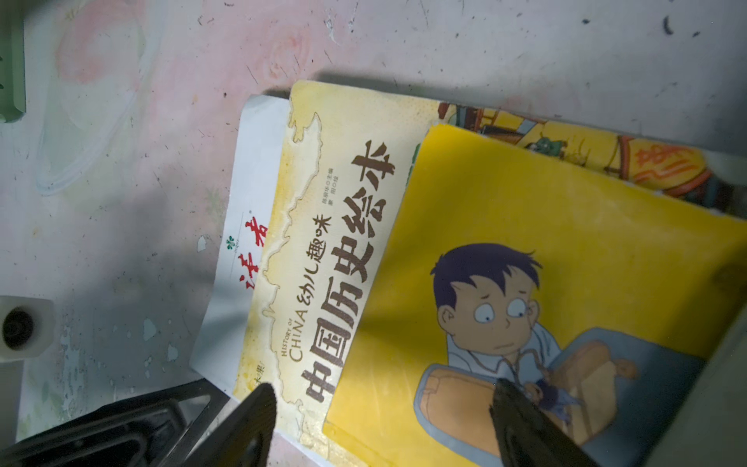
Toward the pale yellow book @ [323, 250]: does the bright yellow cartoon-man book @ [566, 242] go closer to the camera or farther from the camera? farther
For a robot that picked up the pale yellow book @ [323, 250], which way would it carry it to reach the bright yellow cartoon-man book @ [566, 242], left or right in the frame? right
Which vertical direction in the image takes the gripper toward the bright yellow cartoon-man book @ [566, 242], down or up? up
